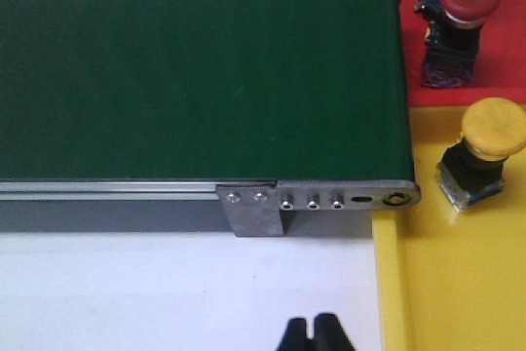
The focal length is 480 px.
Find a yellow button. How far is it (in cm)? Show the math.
Location: (494, 124)
Endpoints: (467, 142), (525, 113)
Size in the image = √((525 − 467)² + (142 − 113)²) = 65 px
Physical size ≈ 3.7 cm
Distance from the camera = focal length × physical size ÷ size in the image = 480 × 3.7 ÷ 65 = 27.3 cm
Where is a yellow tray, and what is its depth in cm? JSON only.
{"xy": [503, 292], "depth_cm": 30.3}
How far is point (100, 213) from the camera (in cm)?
34.3
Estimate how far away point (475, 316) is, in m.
0.297
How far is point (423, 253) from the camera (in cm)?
31.7
